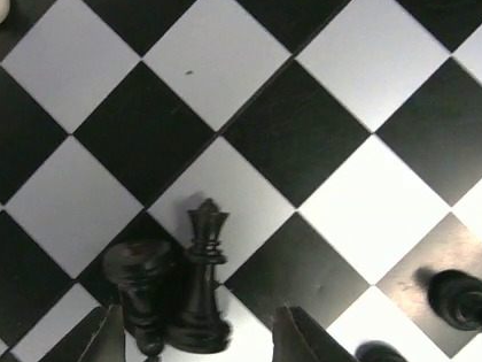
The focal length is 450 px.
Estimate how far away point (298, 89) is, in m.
0.132
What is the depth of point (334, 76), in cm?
13.1
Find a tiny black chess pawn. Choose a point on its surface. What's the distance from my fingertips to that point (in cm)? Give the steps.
Where the fingertips would meet: at (200, 334), depth ≈ 9.5 cm
Tiny black chess pawn: at (135, 264), depth ≈ 11.9 cm
Ahead = object depth - fingertip depth = 11.9 - 9.5 = 2.4 cm
Right of the fingertips ≈ -1.7 cm
Down from the fingertips ≈ -1.0 cm
Distance = sqrt(ahead^2 + right^2 + down^2) = sqrt(2.4^2 + (-1.7)^2 + (-1.0)^2) = 3.1 cm
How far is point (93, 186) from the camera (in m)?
0.137
